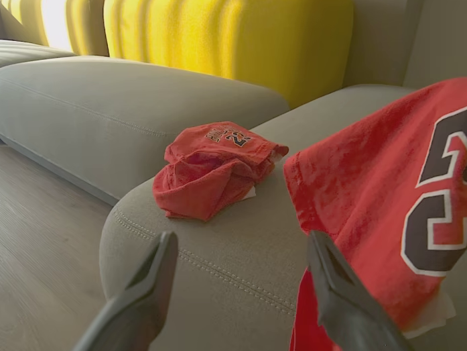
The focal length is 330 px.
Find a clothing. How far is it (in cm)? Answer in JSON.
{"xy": [222, 159], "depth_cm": 41.8}
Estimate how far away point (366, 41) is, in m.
1.223
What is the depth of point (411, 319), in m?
0.166
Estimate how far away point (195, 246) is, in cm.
41.3
